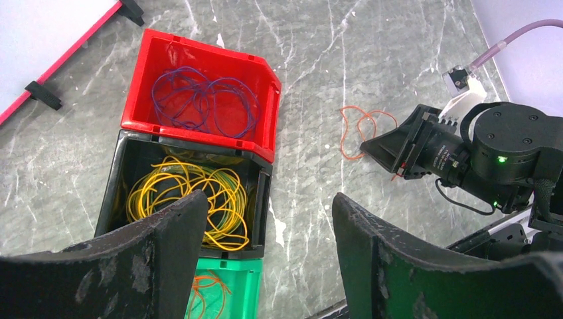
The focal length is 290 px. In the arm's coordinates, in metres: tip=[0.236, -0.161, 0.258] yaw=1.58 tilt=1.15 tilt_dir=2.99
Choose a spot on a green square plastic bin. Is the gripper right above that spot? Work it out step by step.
Green square plastic bin: at (237, 269)
Going straight down, the gripper lands at: (211, 216)
Gap right in the image ~ 0.021 m
Gap up in the image ~ -0.058 m
Image right, in the arm's axes = (cos(yaw), sin(yaw)) = (cos(1.58), sin(1.58)) = (-0.009, 1.000)
Image up, in the arm's axes = (-sin(yaw), cos(yaw)) = (-1.000, -0.009)
Move = gap right * image right + gap up * image up = 0.021 * (-0.009, 1.000) + (-0.058) * (-1.000, -0.009) = (0.058, 0.022) m
Target = tip + move = (0.236, -0.161) + (0.058, 0.022) = (0.294, -0.139) m
Distance to move = sqrt(0.058**2 + 0.022**2) = 0.062 m
Lined up (within 0.02 m)? 0.062 >= 0.02, so no
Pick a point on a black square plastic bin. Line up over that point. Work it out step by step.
Black square plastic bin: at (143, 149)
Going straight down, the gripper lands at: (211, 216)
Gap right in the image ~ -0.085 m
Gap up in the image ~ 0.067 m
Image right, in the arm's axes = (cos(yaw), sin(yaw)) = (cos(1.58), sin(1.58)) = (-0.009, 1.000)
Image up, in the arm's axes = (-sin(yaw), cos(yaw)) = (-1.000, -0.009)
Move = gap right * image right + gap up * image up = -0.085 * (-0.009, 1.000) + 0.067 * (-1.000, -0.009) = (-0.066, -0.086) m
Target = tip + move = (0.236, -0.161) + (-0.066, -0.086) = (0.170, -0.247) m
Distance to move = sqrt((-0.066)**2 + (-0.086)**2) = 0.108 m
Lined up to begin with (within 0.02 m)? 0.108 >= 0.02, so no
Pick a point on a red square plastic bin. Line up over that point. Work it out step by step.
Red square plastic bin: at (168, 52)
Going straight down, the gripper lands at: (211, 216)
Gap right in the image ~ -0.071 m
Gap up in the image ~ 0.185 m
Image right, in the arm's axes = (cos(yaw), sin(yaw)) = (cos(1.58), sin(1.58)) = (-0.009, 1.000)
Image up, in the arm's axes = (-sin(yaw), cos(yaw)) = (-1.000, -0.009)
Move = gap right * image right + gap up * image up = -0.071 * (-0.009, 1.000) + 0.185 * (-1.000, -0.009) = (-0.184, -0.073) m
Target = tip + move = (0.236, -0.161) + (-0.184, -0.073) = (0.052, -0.234) m
Distance to move = sqrt((-0.184)**2 + (-0.073)**2) = 0.198 m
Lined up to begin with (within 0.02 m)? 0.198 >= 0.02, so no
